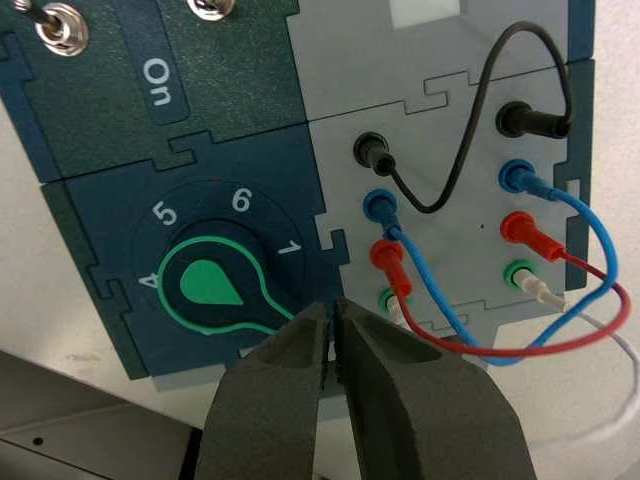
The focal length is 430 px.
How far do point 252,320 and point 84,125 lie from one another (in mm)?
100

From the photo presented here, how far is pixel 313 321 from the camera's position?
4.52 inches

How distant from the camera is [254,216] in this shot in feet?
0.578

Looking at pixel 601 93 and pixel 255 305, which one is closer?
pixel 255 305

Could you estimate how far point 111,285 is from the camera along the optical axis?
7.22 inches

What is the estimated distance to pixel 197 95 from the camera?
0.157 m

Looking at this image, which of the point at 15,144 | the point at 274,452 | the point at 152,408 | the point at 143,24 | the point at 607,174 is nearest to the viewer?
the point at 274,452

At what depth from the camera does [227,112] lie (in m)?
0.160

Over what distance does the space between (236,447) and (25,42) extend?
0.160 m

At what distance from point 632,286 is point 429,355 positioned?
28.7 centimetres

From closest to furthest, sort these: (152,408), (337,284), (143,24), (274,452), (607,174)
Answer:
(274,452) → (143,24) → (337,284) → (607,174) → (152,408)

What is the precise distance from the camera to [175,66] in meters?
0.153

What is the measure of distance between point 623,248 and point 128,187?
0.308m

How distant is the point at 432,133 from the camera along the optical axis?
168 mm

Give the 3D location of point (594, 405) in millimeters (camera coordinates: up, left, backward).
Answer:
(-131, -217, -342)

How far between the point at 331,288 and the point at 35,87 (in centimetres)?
14.1

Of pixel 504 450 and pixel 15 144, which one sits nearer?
pixel 504 450

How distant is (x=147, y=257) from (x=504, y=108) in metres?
0.156

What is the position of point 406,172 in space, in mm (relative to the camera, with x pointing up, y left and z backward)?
(27, -35, -173)

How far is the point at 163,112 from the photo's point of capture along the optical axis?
0.159 meters

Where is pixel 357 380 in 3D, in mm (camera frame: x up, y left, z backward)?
(-37, -10, -113)

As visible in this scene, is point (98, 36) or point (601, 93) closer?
point (98, 36)

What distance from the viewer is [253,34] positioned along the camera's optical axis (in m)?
0.151
